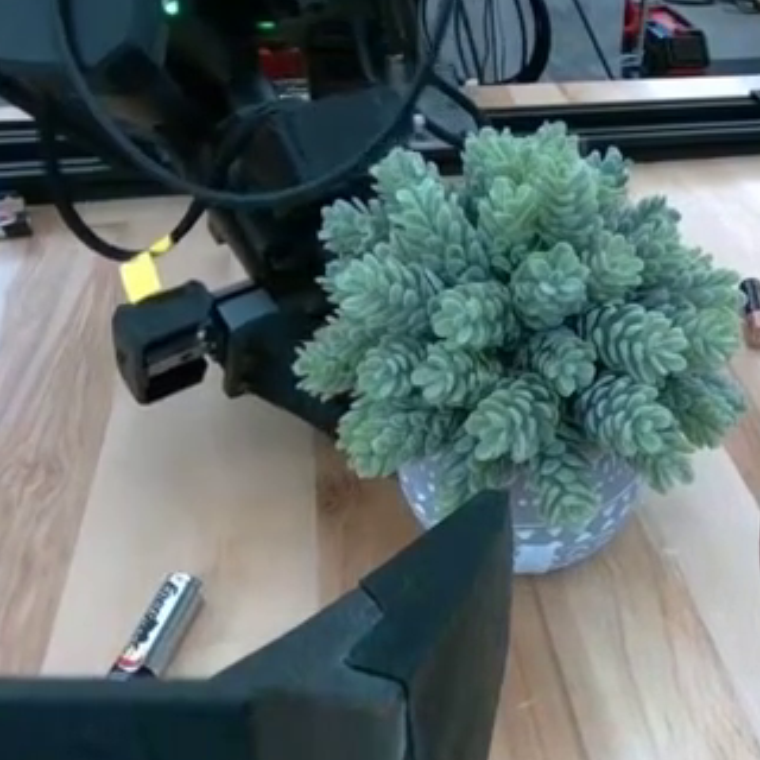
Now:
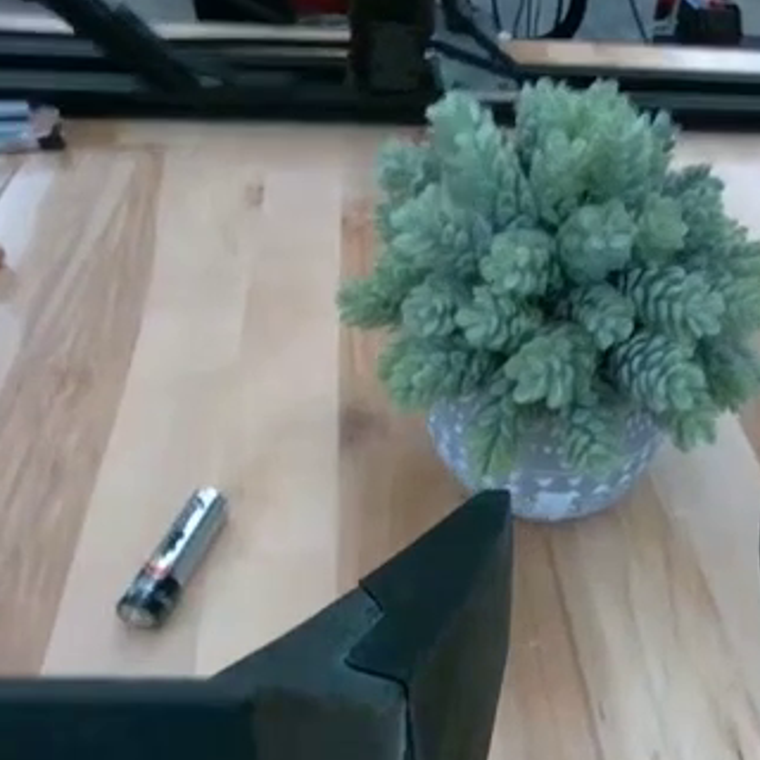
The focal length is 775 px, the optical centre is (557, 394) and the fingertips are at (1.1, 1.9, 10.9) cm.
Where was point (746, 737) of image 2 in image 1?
out of view
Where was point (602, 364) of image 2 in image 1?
[566, 411]
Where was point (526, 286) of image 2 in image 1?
[479, 338]
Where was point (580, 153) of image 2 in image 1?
[526, 198]
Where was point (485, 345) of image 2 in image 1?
[445, 402]
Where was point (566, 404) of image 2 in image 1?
[533, 456]
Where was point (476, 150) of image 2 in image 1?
[418, 205]
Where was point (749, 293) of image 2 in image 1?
[713, 324]
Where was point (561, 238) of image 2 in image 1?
[513, 286]
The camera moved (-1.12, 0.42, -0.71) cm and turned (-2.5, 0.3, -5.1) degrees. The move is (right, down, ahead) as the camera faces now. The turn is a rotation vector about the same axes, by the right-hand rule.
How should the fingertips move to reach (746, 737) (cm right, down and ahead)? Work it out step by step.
In image 1: out of view, so can't triangulate
Depth ≈ 24.3 cm
Right of the camera = (x - centre x) * depth / focal length = (746 - 557) * 24.3 / 775 = 5.9 cm
Down from the camera = (y - centre y) * depth / focal length = (737 - 394) * 24.3 / 775 = 10.8 cm
From the fingertips = (right, down, depth) - fingertips = (5.9, 10.8, 24.3) - (1.1, 1.9, 10.9) = (4.8, 8.9, 13.4) cm
Would closing now pinch that exact spot? no
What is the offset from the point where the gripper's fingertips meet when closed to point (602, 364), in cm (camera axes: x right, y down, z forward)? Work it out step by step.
In image 1: (566, 411)
Lens distortion: small
With the camera's turn undone = (566, 411) rotated by (2.5, -0.3, 5.1) degrees = (562, 378)
Shift in x = 562 - 602 = -40 px
Pixels from centre = 562 - 557 = 5 px
Depth = (focal length * move right - pixels from centre * move ahead) / shift = (775 * (-1.12) - 5 * (-0.71)) / (-40) = (-868 - (-3.55)) / (-40) = -864.45 / (-40) = 21.6 cm
Right of the camera = (x - centre x) * depth / focal length = (602 - 557) * 21.6 / 775 = 1.3 cm
Down from the camera = (y - centre y) * depth / focal length = (364 - 394) * 21.6 / 775 = -0.8 cm
From the fingertips = (right, down, depth) - fingertips = (1.3, -0.8, 21.6) - (1.1, 1.9, 10.9) = (0.2, -2.7, 10.7) cm
Would closing now pinch that exact spot? no
